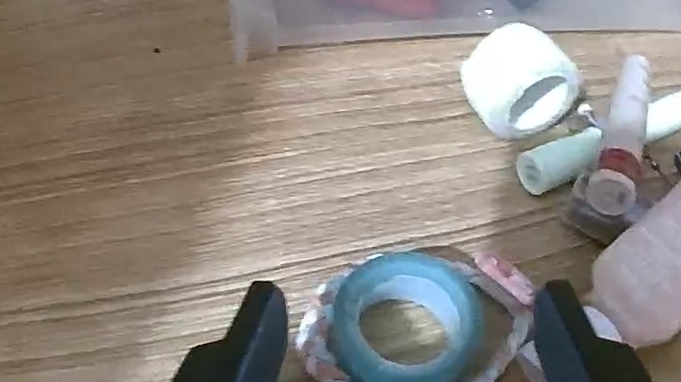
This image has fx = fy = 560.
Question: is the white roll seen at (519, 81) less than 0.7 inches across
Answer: No.

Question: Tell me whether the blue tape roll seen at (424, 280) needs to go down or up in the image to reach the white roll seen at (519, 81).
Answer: Up.

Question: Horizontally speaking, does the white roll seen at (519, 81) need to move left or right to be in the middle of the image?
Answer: Left.

